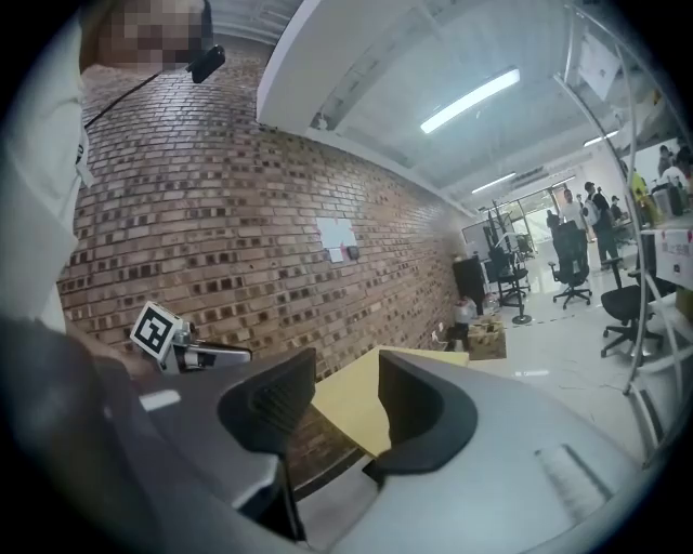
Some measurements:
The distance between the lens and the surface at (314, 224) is 3.3 feet.
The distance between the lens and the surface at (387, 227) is 4.9 feet.
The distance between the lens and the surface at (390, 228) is 5.0 feet.
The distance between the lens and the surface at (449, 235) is 9.3 feet.
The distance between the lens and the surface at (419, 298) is 5.2 feet.
